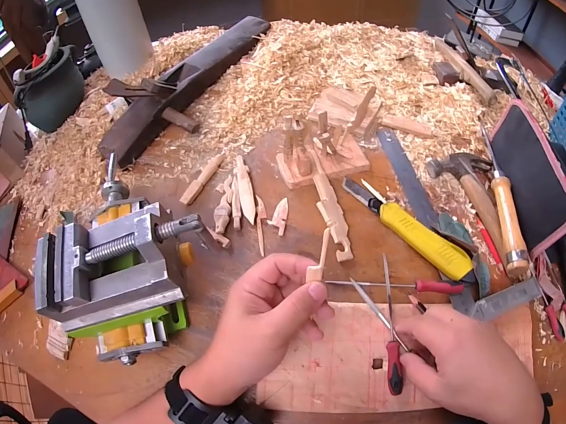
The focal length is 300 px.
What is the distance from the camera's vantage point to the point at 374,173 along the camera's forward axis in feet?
1.258

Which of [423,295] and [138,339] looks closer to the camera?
[138,339]

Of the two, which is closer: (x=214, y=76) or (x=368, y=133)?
(x=368, y=133)

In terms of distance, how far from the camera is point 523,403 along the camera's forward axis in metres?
0.135

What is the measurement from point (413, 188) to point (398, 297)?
14.5 cm

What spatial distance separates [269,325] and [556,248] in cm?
40.4

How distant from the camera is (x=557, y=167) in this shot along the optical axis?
0.737 feet

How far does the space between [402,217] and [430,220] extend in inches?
1.58

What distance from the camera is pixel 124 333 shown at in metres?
0.255

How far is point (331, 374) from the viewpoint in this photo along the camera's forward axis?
260mm

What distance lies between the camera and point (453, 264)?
0.285m

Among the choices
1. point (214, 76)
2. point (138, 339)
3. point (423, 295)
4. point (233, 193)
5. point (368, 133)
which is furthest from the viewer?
point (214, 76)

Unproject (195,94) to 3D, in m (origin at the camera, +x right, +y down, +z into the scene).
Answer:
(-0.156, -0.205, 0.484)

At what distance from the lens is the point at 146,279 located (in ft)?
0.744

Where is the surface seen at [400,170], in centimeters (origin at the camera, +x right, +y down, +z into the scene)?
(15.4, -5.7, 37.7)

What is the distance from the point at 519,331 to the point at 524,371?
0.424ft

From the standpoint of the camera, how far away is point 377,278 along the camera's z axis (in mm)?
314

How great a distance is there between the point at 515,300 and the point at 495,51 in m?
0.641

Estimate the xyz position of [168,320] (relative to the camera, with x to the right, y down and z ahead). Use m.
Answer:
(-0.129, 0.116, 0.300)

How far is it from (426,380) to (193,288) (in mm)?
262

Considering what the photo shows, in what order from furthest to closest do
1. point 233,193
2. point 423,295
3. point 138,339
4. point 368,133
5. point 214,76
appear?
point 214,76 > point 368,133 > point 233,193 > point 423,295 > point 138,339

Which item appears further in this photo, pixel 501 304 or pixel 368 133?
pixel 368 133

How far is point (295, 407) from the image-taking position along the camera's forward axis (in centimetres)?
24.7
